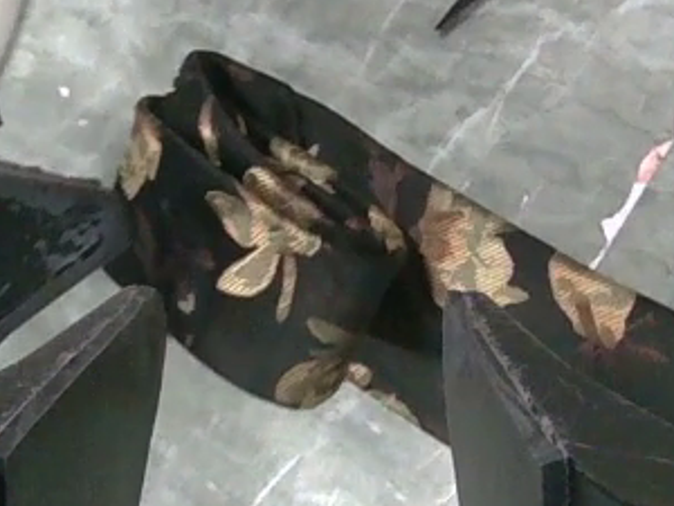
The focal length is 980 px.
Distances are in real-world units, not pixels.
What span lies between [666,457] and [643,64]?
0.12m

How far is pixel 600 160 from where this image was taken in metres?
0.20

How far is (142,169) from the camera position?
204 mm

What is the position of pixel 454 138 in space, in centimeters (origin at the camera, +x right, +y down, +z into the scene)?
(2.6, -2.5, 21.1)

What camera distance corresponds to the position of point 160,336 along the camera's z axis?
154 mm

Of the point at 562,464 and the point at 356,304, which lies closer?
the point at 562,464

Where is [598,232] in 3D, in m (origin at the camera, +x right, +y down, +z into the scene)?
(0.053, -0.004, 0.197)

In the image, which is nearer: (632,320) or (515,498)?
(515,498)

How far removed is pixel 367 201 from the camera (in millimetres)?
211

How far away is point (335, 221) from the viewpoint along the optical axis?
0.645 ft

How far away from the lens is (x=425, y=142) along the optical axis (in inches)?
8.47

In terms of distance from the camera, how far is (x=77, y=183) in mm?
172

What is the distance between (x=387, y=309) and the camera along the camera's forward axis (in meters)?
0.21

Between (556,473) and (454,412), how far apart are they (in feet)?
0.17

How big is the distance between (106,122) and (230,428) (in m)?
0.09

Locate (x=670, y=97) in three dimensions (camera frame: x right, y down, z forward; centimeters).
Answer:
(6.5, -3.0, 18.6)

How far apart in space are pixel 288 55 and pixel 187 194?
54mm

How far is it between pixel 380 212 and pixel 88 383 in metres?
0.11

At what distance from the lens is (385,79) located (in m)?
0.22

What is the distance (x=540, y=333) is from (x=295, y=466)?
0.08 m
